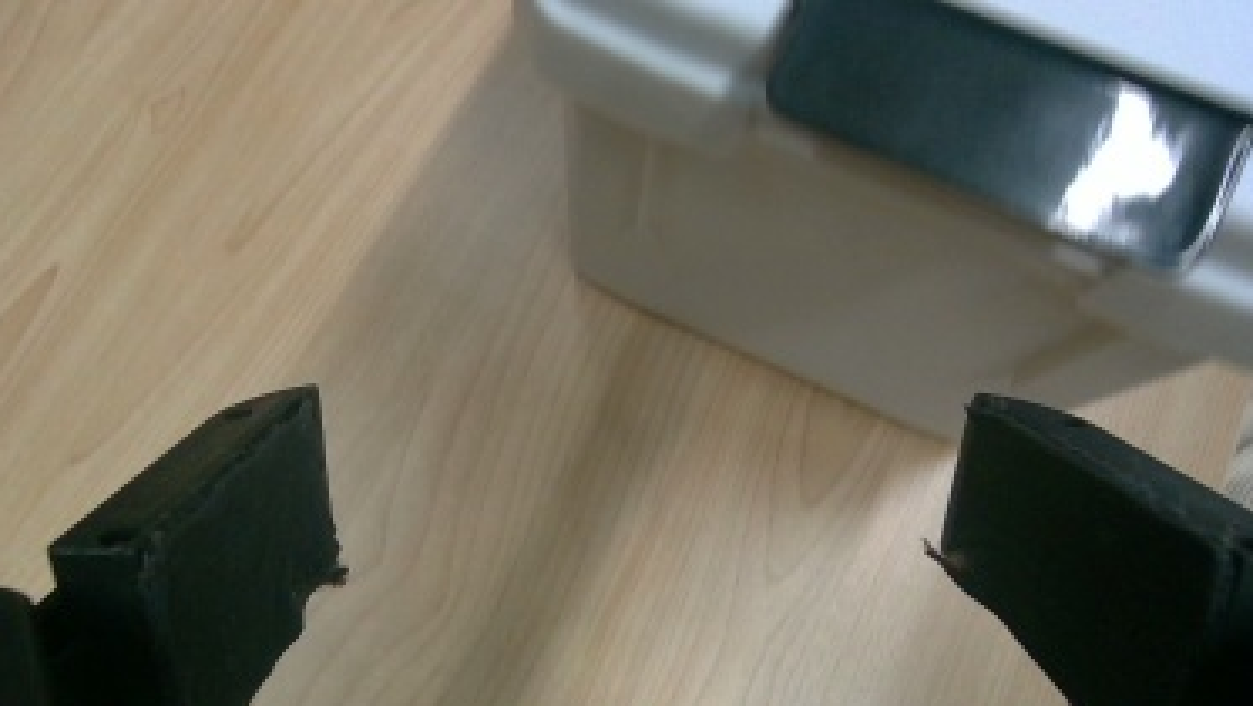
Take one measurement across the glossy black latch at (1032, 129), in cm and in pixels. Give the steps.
Actual size ≈ 6.8 cm
Endpoints: (778, 39), (1228, 199)
Size in the image = √((1228 − 778)² + (199 − 39)²) = 478 px
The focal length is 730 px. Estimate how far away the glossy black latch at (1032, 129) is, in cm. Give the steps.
Depth = focal length × actual size ÷ size in the image = 730 × 6.8 ÷ 478 = 10.4 cm
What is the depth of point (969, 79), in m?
0.11
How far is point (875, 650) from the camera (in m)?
0.23
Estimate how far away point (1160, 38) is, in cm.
11.2
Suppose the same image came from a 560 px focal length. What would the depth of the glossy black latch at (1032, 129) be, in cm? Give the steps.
Depth = focal length × actual size ÷ size in the image = 560 × 6.8 ÷ 478 = 8.0 cm
